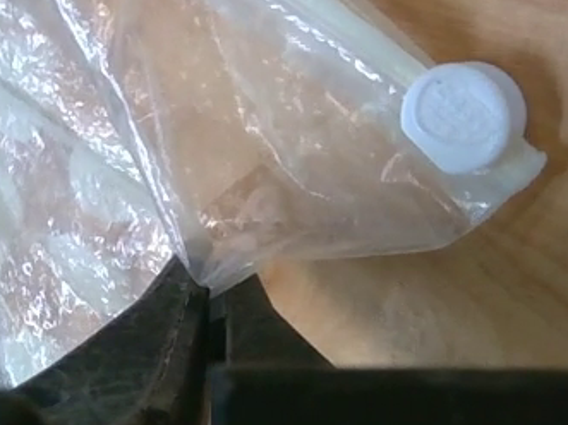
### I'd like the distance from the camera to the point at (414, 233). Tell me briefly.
The point at (414, 233) is at a depth of 4.9 in.

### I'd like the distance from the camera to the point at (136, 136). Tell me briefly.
The point at (136, 136) is at a depth of 6.1 in.

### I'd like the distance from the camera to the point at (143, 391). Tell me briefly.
The point at (143, 391) is at a depth of 3.0 in.

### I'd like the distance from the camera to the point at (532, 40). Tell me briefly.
The point at (532, 40) is at a depth of 4.0 in.

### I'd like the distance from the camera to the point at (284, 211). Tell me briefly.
The point at (284, 211) is at a depth of 5.3 in.

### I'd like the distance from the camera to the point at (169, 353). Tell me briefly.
The point at (169, 353) is at a depth of 3.5 in.

